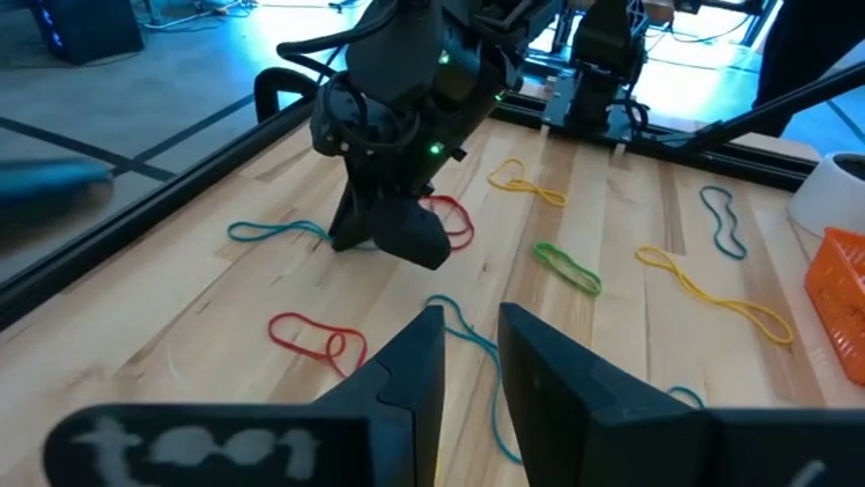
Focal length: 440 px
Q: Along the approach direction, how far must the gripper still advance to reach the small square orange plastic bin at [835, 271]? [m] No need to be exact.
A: about 0.26 m
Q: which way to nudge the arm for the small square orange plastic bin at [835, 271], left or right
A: right
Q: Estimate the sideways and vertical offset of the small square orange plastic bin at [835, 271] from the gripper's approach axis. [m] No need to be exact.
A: right by 0.35 m; down by 0.10 m
